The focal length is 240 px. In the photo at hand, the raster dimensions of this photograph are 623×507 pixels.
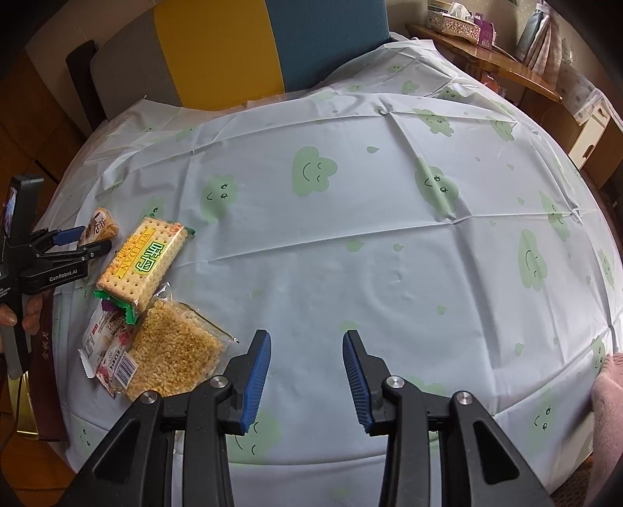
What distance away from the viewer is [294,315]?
0.555ft

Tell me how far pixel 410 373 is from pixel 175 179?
310 mm

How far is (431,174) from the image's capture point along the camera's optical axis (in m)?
0.200

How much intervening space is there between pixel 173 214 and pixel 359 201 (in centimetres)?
18.9

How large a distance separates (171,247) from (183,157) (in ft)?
0.514

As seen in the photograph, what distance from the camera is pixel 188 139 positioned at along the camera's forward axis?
0.908ft

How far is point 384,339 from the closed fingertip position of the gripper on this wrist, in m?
0.059

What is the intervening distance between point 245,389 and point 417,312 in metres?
0.131

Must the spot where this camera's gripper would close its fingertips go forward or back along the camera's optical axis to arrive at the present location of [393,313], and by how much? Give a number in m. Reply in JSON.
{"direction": "forward", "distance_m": 0.030}

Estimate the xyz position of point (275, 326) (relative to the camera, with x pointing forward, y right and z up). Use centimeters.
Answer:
(16.7, -2.2, -3.9)

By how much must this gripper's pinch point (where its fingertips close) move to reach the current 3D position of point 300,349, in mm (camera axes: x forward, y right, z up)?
(29, -5, -16)

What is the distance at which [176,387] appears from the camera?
0.137 m

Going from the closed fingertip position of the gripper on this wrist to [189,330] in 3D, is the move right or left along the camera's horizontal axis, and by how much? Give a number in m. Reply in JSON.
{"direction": "left", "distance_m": 0.085}

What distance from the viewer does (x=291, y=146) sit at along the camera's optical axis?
9.32 inches

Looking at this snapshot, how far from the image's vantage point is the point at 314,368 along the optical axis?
0.499 ft

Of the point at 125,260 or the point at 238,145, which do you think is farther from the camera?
the point at 238,145

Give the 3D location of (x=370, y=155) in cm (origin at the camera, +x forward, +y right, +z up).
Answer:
(21.8, 6.6, 11.9)

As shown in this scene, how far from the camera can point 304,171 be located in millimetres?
220

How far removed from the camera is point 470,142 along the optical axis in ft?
0.696

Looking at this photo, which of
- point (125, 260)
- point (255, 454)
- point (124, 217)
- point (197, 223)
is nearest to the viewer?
point (255, 454)

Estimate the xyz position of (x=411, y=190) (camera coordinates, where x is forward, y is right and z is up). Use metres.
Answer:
(0.196, 0.097, 0.075)

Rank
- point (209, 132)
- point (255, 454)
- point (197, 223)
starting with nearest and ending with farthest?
point (255, 454)
point (197, 223)
point (209, 132)

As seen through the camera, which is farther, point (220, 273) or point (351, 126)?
point (351, 126)

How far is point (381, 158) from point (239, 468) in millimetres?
299

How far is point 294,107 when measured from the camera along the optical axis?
26.8cm
